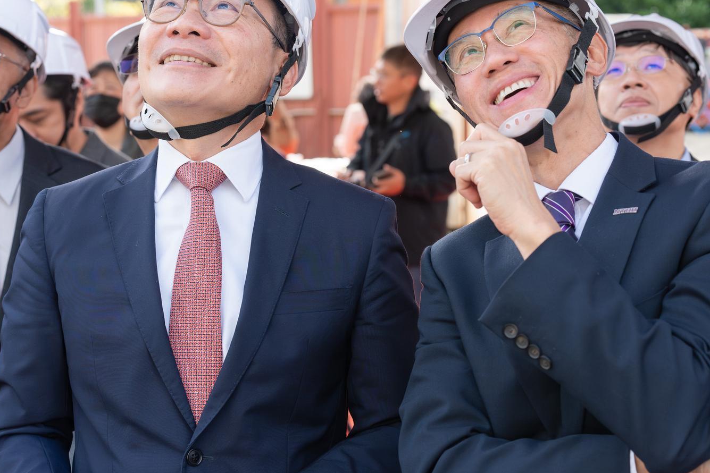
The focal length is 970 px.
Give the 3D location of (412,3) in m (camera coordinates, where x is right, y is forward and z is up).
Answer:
(0.47, 7.82, 1.91)

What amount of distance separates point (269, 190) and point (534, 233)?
77 cm

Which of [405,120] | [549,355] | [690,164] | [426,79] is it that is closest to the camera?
[549,355]

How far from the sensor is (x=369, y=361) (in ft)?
7.09

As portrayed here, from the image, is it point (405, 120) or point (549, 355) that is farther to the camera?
point (405, 120)

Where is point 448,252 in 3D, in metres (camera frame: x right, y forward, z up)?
(0.20, 2.02, -0.03)

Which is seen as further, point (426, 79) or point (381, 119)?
point (426, 79)

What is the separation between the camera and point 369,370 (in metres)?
2.17

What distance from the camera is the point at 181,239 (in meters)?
2.20

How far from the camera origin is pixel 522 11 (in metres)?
1.98

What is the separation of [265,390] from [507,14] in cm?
93

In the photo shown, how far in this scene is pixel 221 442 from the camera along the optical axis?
6.68 feet

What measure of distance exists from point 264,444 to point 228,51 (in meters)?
0.87

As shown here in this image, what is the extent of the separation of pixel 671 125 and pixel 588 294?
84.7 inches

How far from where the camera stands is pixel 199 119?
2222mm

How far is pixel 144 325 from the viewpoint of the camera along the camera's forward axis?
2.04 m

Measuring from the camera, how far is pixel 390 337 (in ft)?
7.16

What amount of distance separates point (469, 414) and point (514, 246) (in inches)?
13.2

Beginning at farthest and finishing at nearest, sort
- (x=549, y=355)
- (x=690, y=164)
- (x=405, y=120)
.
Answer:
(x=405, y=120), (x=690, y=164), (x=549, y=355)

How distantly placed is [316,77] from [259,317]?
13240mm

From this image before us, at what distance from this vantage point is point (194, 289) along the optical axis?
2.10m

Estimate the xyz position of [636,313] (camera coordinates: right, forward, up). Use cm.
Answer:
(47, 161, -13)
